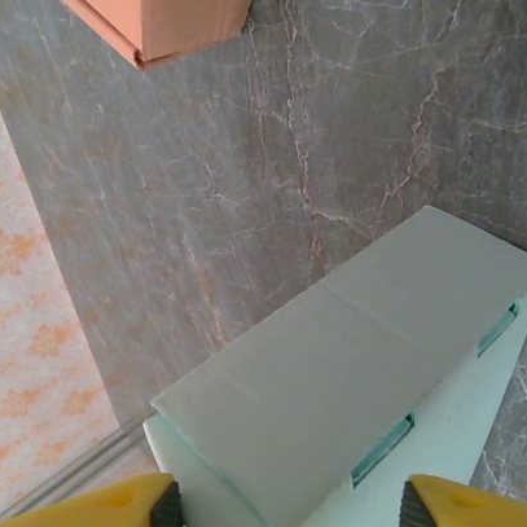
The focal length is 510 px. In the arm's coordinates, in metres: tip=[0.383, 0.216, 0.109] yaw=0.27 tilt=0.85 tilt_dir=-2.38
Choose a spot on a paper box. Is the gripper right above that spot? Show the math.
Paper box: pixel (291, 440)
Spot straight below the gripper: (294, 496)
Offset right in the image ≈ -0.008 m
Offset up in the image ≈ 0.002 m
Image right, in the arm's axes = (cos(yaw), sin(yaw)) = (cos(0.27), sin(0.27)) = (0.964, 0.267)
Image up, in the arm's axes = (-sin(yaw), cos(yaw)) = (-0.267, 0.964)
Move = offset right × image right + offset up × image up = -0.008 × (0.964, 0.267) + 0.002 × (-0.267, 0.964) = (-0.008, 0.000) m
New position = tip + move = (0.383, 0.216) + (-0.008, 0.000) = (0.375, 0.216) m
Length of the move = √((-0.008)² + 0.000²) = 0.008 m
Lined up (within 0.02 m)? 0.008 < 0.02, so yes
